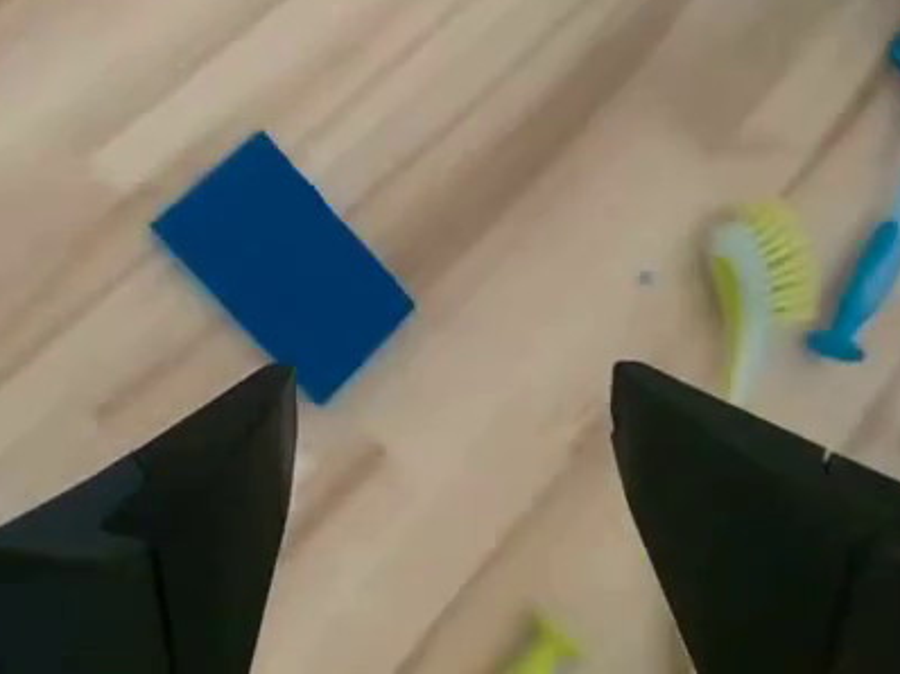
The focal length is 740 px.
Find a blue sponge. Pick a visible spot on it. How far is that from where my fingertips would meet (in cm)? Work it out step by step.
Where the fingertips would meet: pixel (460, 401), depth ≈ 11.0 cm
Blue sponge: pixel (254, 231), depth ≈ 30.9 cm
Ahead = object depth − fingertip depth = 30.9 − 11.0 = 19.9 cm
Right of the fingertips ≈ -6.8 cm
Down from the fingertips ≈ -3.7 cm
Distance = √(ahead² + right² + down²) = √(19.9² + (-6.8)² + (-3.7)²) = 21.4 cm
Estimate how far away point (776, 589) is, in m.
0.068
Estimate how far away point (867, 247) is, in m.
0.434
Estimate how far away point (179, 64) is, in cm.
31.5
